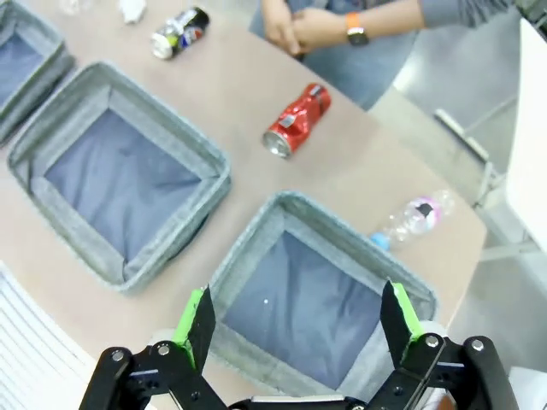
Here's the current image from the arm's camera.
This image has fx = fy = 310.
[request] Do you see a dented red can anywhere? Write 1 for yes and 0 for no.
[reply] 1
